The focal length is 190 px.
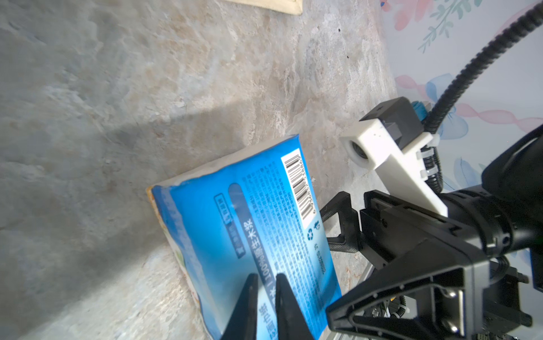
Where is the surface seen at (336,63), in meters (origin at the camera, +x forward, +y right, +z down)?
(0.280, 0.102, -0.151)

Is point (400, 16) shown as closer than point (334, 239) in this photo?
No

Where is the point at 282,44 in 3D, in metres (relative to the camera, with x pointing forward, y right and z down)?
(0.213, 0.017, -0.135)

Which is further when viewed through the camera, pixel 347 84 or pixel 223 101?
pixel 347 84

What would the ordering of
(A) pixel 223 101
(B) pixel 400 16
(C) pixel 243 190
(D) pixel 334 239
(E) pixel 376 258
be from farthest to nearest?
(B) pixel 400 16 > (D) pixel 334 239 > (E) pixel 376 258 > (A) pixel 223 101 > (C) pixel 243 190

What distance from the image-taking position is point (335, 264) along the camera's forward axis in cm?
25.7

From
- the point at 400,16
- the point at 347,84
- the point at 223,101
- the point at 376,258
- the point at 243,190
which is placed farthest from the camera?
the point at 400,16

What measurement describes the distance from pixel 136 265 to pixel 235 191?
8.9cm

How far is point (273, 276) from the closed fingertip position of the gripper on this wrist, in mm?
9

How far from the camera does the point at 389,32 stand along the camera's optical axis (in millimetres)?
441

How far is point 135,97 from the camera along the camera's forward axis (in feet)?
0.415

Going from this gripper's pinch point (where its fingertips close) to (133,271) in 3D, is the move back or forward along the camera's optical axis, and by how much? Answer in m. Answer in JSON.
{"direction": "forward", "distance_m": 0.026}

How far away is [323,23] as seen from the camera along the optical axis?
26.3 cm

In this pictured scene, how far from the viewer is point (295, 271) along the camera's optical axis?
114mm

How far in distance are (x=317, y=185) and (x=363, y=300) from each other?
137 millimetres

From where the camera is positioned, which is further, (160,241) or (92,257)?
(160,241)

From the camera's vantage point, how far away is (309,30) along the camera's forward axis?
0.244m

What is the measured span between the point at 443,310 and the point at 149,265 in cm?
18.5

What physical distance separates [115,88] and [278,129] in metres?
0.136

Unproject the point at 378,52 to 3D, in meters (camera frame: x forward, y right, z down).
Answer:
(0.375, 0.219, -0.223)

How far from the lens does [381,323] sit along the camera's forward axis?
11.8 cm

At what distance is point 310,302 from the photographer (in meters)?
0.121

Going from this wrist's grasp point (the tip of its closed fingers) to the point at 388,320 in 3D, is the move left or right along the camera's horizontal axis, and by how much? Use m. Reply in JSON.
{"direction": "right", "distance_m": 0.077}

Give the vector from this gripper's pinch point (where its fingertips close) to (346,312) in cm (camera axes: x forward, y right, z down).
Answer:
(2.3, 4.9, 3.1)

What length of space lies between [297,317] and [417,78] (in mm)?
578

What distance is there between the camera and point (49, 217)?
10.1 centimetres

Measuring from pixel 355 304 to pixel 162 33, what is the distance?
0.709 feet
